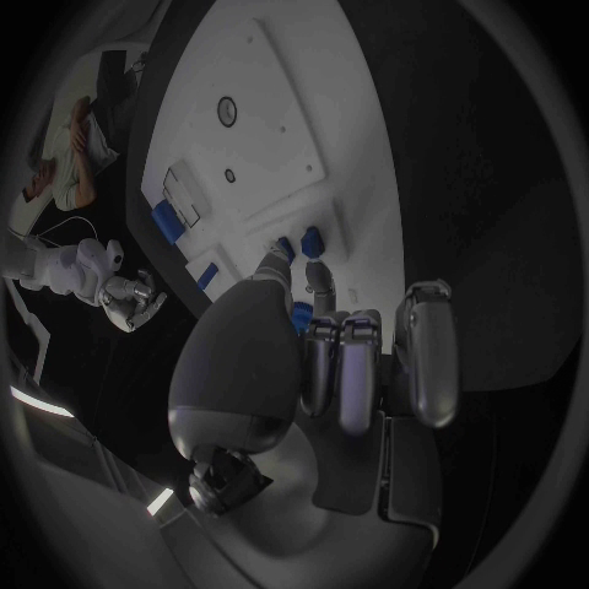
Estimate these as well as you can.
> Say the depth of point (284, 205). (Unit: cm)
15.1 cm
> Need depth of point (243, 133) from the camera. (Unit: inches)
4.3 in
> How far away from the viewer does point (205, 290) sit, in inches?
13.0 in
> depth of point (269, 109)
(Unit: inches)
3.6 in
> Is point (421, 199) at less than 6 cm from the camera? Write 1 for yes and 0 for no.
0
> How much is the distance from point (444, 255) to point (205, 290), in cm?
39.8 cm
